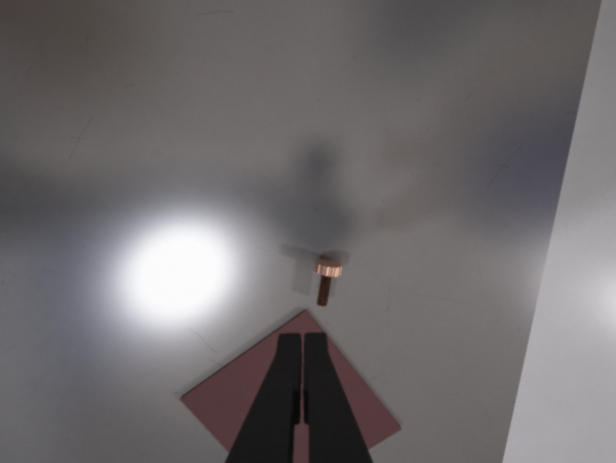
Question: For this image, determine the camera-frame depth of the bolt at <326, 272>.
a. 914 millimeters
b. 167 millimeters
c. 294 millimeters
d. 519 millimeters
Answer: b.

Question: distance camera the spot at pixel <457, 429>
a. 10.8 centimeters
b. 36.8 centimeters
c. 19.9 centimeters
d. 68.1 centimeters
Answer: c.

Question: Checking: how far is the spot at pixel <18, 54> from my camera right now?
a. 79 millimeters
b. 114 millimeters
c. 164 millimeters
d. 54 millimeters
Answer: c.

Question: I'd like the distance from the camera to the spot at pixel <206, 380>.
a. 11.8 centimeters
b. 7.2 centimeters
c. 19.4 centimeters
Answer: c.

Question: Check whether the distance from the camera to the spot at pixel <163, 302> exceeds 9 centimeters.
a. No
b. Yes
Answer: b.

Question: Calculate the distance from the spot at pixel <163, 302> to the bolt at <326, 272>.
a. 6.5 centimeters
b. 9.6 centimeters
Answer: b.

